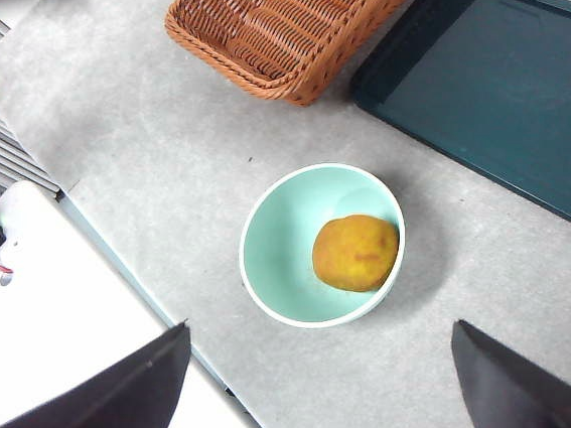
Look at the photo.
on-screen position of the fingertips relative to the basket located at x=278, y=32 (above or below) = below
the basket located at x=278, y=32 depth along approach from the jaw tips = 0.395m
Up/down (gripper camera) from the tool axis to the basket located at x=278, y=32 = up
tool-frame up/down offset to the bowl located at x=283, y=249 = 0.073m down
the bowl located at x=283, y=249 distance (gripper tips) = 0.235m
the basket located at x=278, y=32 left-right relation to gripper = left
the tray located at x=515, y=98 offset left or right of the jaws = 0.152m to the right
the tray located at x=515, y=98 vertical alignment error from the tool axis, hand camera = 0.037m up
